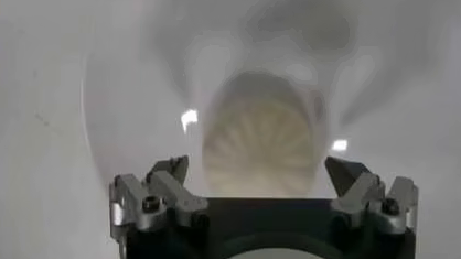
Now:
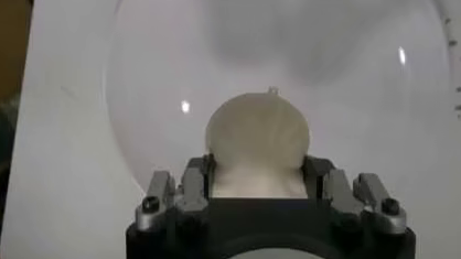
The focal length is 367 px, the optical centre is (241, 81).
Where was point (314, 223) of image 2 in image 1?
on the gripper
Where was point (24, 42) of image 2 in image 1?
hidden
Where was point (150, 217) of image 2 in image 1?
on the gripper
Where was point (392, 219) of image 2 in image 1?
on the gripper
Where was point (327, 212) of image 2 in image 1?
on the gripper
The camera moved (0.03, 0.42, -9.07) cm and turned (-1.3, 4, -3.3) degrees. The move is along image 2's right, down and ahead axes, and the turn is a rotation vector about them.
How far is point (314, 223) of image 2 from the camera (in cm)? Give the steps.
Match in image 1: it moves with the camera, so can't triangulate
Estimated depth: about 15.0 cm
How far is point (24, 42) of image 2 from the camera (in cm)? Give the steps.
Match in image 1: hidden, so can't triangulate
Estimated depth: about 109.3 cm
